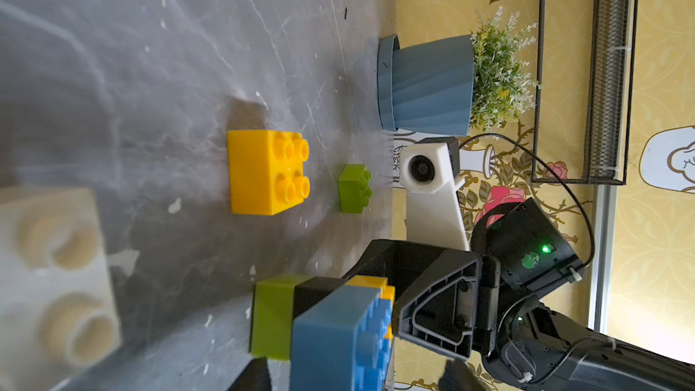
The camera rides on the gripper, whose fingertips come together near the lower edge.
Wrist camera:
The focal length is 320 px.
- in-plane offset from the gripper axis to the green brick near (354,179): right 0.3 cm, down 2.2 cm
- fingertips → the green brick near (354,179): 18.9 cm
